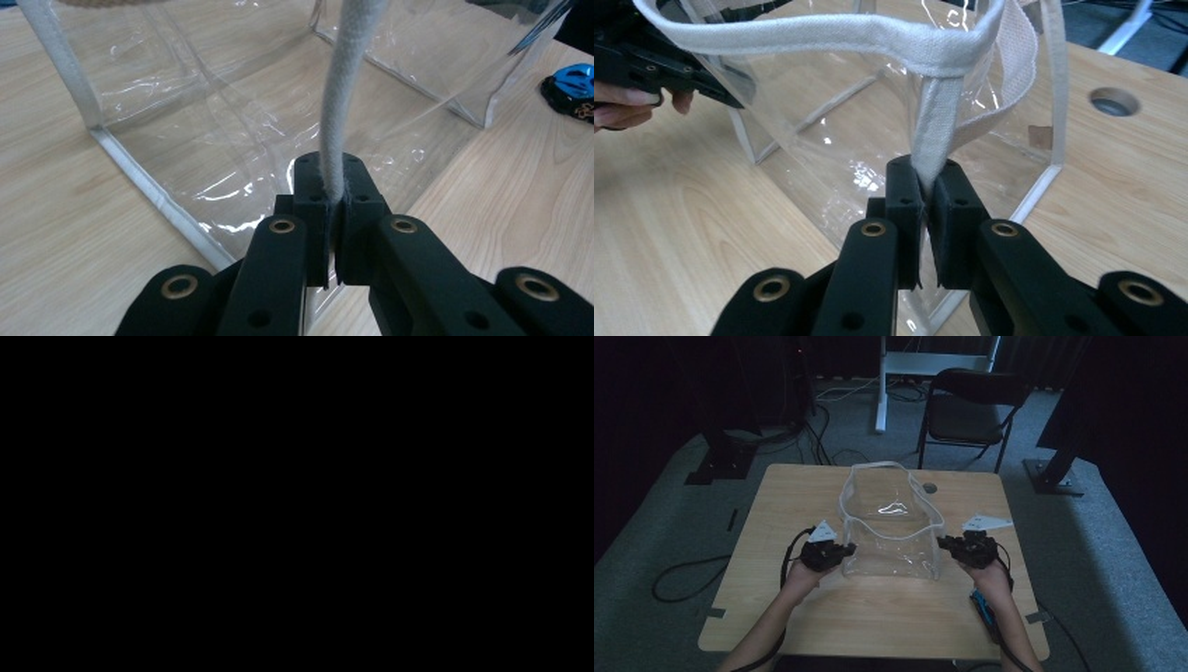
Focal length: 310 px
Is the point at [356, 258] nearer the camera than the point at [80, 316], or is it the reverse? The point at [356, 258]
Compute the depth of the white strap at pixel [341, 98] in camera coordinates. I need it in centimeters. Approx. 7.4 cm
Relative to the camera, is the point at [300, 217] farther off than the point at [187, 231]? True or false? False
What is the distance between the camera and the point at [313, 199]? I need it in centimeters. Approx. 8.4 cm
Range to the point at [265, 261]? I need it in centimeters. Approx. 6.2 cm
